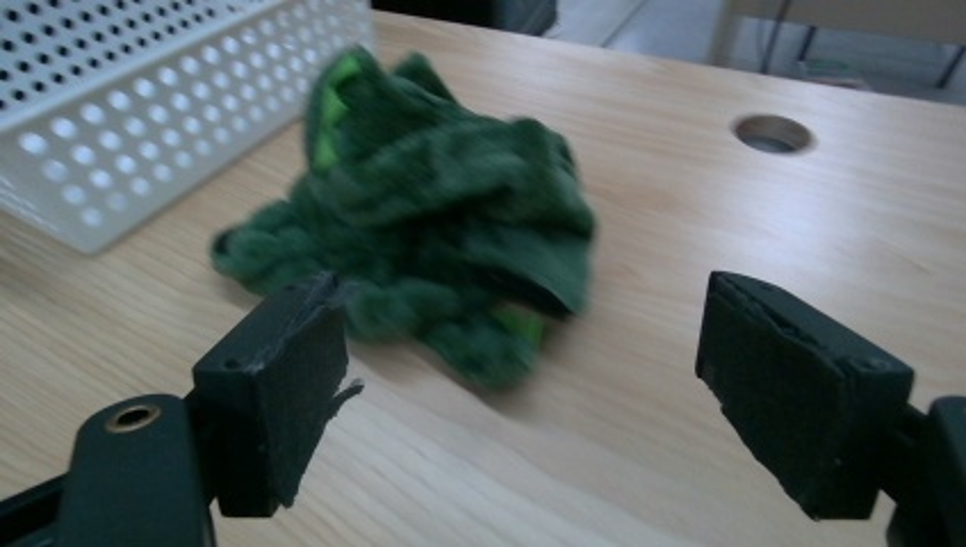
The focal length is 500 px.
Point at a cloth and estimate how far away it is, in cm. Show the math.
Location: (436, 229)
Edges: (363, 336), (488, 116)
Apparent size = √((488 - 363)² + (336 - 116)²) = 253 px
Actual size ≈ 11.1 cm
Depth = focal length · actual size / apparent size = 500 · 11.1 / 253 = 21.9 cm
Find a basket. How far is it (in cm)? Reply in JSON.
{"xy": [140, 149], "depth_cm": 27.5}
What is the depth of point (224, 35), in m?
0.298
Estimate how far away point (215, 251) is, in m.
0.256
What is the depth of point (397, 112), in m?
0.212
